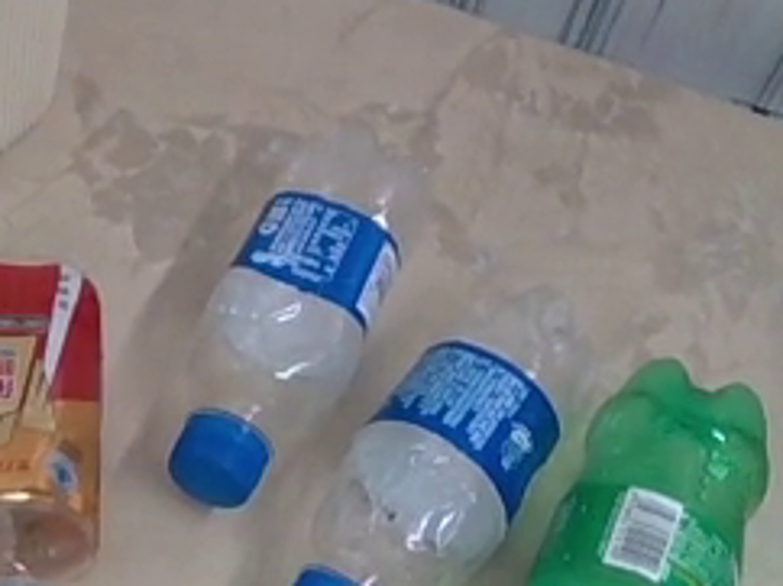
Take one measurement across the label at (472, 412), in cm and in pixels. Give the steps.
Actual span ≈ 5.1 cm
Endpoints: (414, 368), (541, 464)
Span in pixels = √((541 − 414)² + (464 − 368)²) = 159 px
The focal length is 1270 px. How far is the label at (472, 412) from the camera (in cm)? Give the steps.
Depth = focal length × actual span / span in pixels = 1270 × 5.1 / 159 = 40.7 cm
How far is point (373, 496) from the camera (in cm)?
39.0
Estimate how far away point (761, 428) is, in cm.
42.8
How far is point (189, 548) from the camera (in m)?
0.420
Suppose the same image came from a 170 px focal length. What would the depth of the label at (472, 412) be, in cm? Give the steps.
Depth = focal length × actual span / span in pixels = 170 × 5.1 / 159 = 5.5 cm
